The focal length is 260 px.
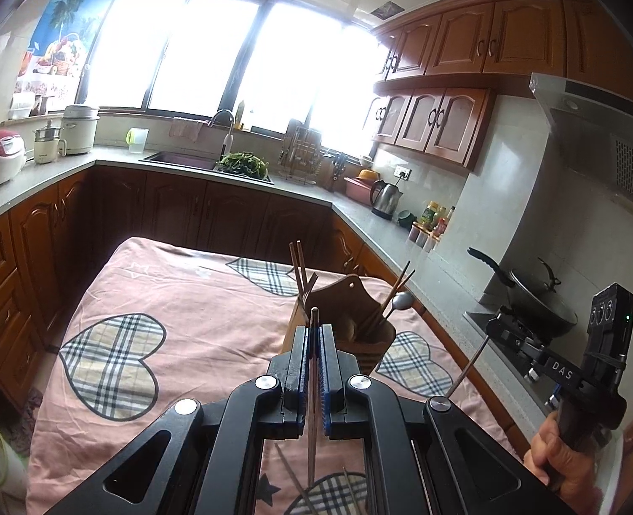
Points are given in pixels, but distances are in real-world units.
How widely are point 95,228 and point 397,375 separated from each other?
164.9 centimetres

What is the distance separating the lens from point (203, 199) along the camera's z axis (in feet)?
4.220

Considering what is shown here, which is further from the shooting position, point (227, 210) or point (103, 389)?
point (227, 210)

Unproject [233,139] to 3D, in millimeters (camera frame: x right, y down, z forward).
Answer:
(-579, -842, 1647)

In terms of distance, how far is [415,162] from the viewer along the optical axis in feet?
5.519

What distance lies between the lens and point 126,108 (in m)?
1.381

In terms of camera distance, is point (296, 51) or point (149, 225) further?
point (296, 51)

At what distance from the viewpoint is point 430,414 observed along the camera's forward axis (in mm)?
61

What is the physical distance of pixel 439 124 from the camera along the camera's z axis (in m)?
1.110

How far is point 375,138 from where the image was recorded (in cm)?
165.8

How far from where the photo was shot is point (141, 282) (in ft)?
1.462

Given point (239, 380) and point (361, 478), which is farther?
point (239, 380)

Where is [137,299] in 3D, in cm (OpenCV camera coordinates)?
(-33.6, 7.5, 40.1)

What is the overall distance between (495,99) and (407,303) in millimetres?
1142

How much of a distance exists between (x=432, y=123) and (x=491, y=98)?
1.261 ft

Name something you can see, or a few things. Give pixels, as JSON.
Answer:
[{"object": "thin metal utensil", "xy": [466, 371]}, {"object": "slim chopstick", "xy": [311, 428]}, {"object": "wok", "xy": [534, 304]}]

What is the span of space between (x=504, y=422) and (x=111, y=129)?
255.4 cm

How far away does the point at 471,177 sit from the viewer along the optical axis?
0.974 meters
